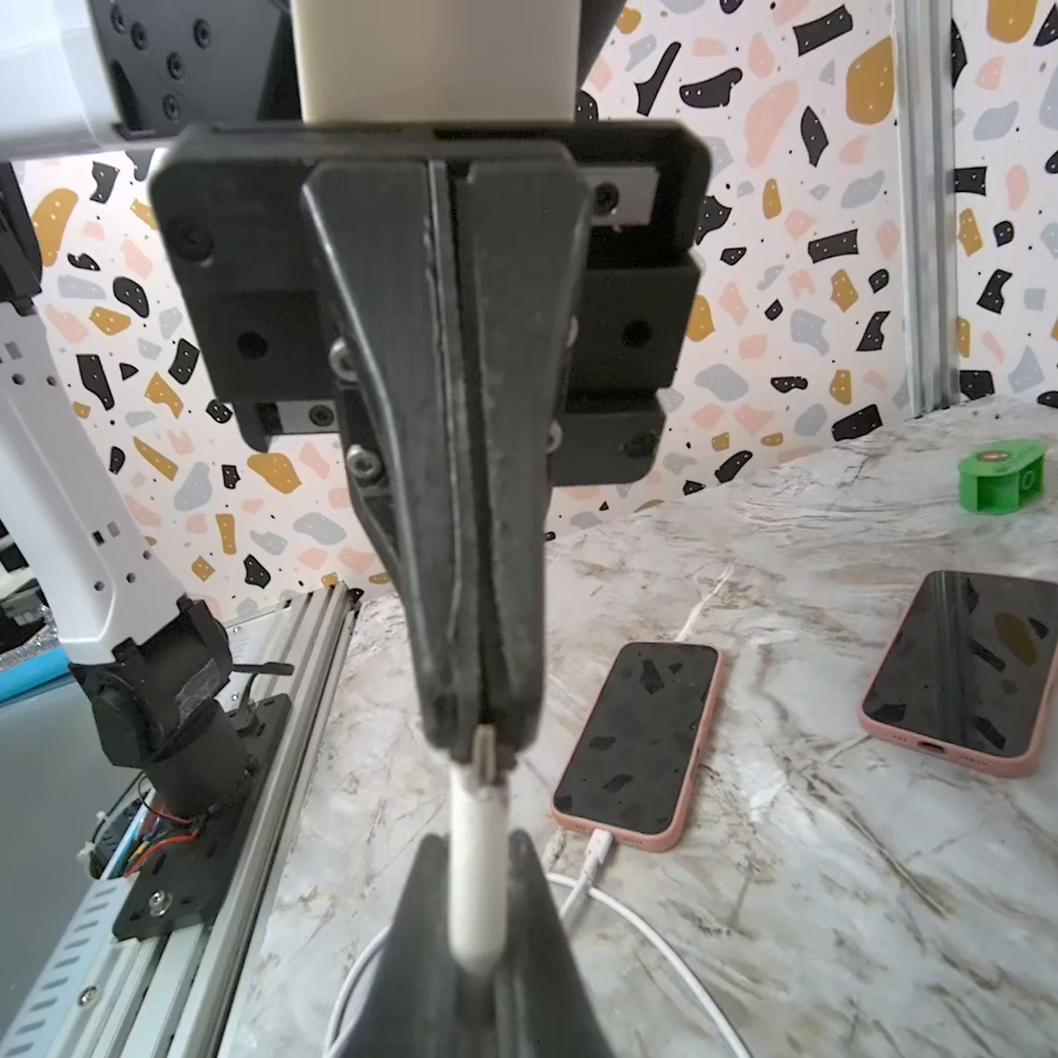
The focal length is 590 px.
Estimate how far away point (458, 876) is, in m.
0.067
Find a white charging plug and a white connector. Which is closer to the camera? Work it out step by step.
White charging plug: pixel (477, 902), depth ≈ 6.6 cm
White connector: pixel (596, 838), depth ≈ 31.7 cm
Depths: 6.6 < 31.7
Closer: white charging plug
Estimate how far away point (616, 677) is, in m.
0.413
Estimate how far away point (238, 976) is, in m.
0.328
